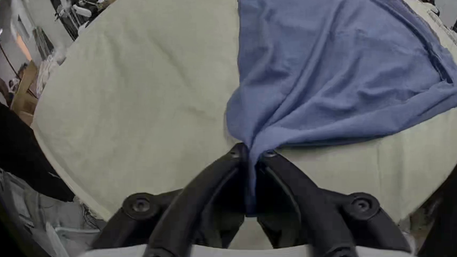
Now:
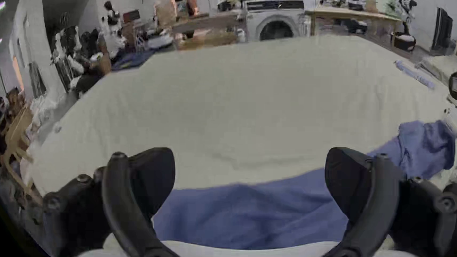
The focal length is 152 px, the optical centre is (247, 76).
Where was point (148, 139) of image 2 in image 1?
[179, 24]
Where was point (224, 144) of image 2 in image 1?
[288, 19]
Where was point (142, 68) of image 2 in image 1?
out of view
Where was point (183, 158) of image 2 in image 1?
[236, 33]
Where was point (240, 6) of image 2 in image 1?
out of view
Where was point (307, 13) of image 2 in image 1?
out of view
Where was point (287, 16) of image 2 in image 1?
out of view
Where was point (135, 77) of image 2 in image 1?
out of view
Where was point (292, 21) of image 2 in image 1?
out of view
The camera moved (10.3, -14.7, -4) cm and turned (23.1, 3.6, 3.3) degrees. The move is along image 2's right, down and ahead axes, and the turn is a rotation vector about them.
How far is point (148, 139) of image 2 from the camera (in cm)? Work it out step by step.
Same point in image 1: (179, 24)
Lens distortion: too large to triangulate
Depth ≈ 32.1 cm
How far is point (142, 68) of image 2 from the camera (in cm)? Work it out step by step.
Same point in image 1: out of view, so can't triangulate
Depth ≈ 77.3 cm
